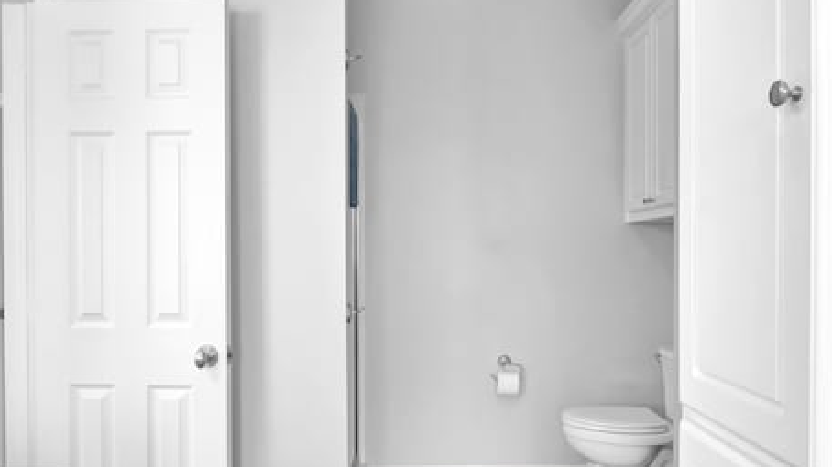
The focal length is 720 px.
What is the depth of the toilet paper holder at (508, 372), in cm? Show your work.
Edges: (507, 354), (507, 396)
Physical size ≈ 21.2 cm
Size in the image = 396 - 354 = 42 px
Distance = focal length × physical size / size in the image = 720 × 21.2 / 42 = 363.4 cm
